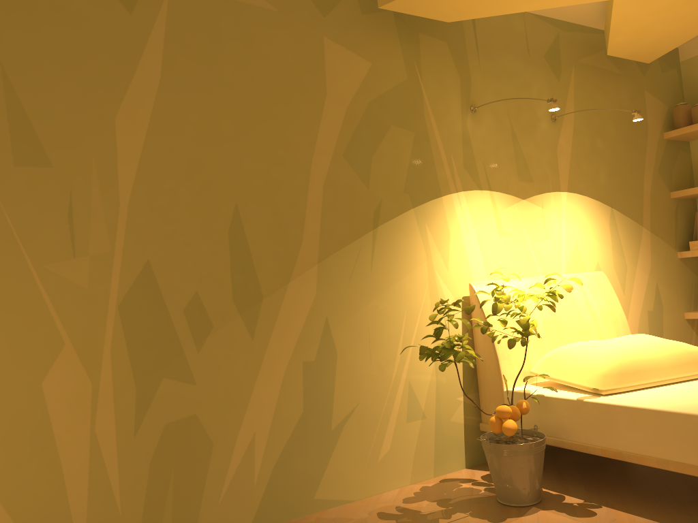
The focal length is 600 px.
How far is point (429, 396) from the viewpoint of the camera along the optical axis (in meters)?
2.84

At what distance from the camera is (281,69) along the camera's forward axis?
2.60 meters

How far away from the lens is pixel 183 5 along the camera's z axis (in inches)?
94.5

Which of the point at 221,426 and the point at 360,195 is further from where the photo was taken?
the point at 360,195

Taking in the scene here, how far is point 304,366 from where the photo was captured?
8.29ft

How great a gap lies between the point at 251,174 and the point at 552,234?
5.89 feet

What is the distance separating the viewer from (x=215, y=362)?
2.33 metres

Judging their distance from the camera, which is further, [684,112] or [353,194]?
[684,112]

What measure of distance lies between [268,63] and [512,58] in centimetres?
150

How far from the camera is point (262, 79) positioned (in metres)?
2.55

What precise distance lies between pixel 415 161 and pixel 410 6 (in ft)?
2.29

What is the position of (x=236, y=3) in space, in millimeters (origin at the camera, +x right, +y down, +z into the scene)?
(-470, -1078, 2518)

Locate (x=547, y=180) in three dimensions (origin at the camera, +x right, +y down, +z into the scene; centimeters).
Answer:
(112, -46, 340)

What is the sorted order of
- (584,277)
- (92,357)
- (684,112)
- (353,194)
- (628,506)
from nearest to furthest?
(92,357) → (628,506) → (353,194) → (584,277) → (684,112)

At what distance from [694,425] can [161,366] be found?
6.15 ft

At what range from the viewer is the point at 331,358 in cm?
260

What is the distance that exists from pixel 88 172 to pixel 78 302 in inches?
18.2

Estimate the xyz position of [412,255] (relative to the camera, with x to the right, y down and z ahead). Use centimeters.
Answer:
(30, -3, 287)

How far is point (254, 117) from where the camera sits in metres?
2.51

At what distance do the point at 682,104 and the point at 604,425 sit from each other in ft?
8.65

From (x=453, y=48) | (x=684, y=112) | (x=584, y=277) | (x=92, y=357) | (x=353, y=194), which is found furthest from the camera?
(x=684, y=112)

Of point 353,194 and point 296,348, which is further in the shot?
point 353,194

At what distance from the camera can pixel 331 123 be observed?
2.70 meters
